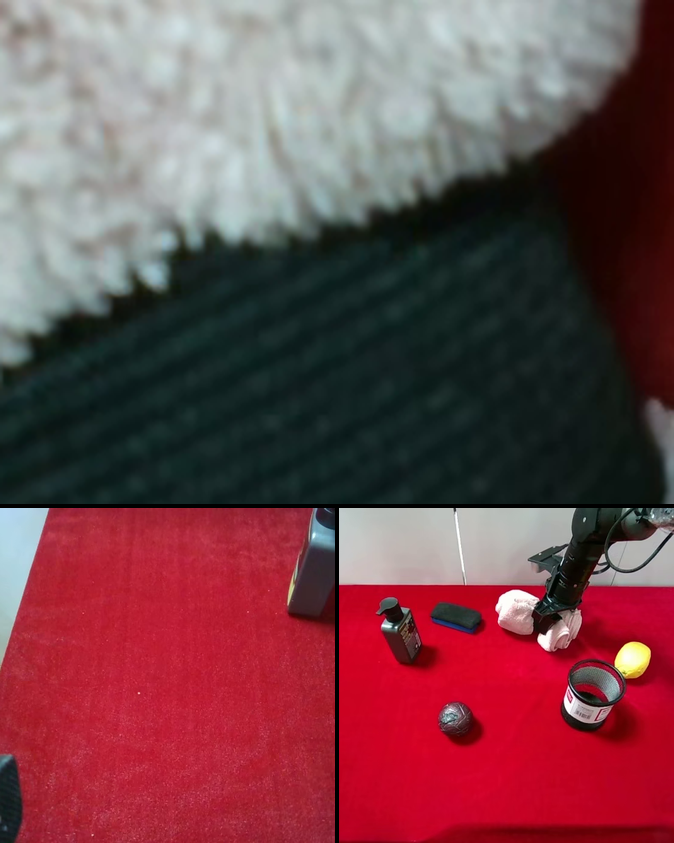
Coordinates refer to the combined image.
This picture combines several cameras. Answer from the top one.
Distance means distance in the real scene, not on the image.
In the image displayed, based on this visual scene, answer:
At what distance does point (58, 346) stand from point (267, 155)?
14mm

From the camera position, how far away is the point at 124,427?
7.5 cm

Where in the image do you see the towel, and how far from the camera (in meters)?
(44,8), 0.071 meters

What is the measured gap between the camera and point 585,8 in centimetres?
7.9

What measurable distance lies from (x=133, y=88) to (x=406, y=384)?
0.021 metres

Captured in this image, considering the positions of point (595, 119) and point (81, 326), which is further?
point (595, 119)

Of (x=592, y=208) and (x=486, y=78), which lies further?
(x=592, y=208)

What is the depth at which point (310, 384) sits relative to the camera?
7.7 centimetres

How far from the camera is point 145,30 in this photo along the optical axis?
7.1cm

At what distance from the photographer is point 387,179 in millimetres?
77

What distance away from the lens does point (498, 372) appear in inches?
3.18

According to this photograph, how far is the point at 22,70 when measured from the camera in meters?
0.071

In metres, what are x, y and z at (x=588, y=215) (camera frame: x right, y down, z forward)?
(0.023, -0.003, 0.134)

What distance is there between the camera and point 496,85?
0.077 meters

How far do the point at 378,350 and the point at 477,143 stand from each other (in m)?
0.012

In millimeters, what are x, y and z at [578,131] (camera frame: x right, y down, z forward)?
(22, -11, 133)
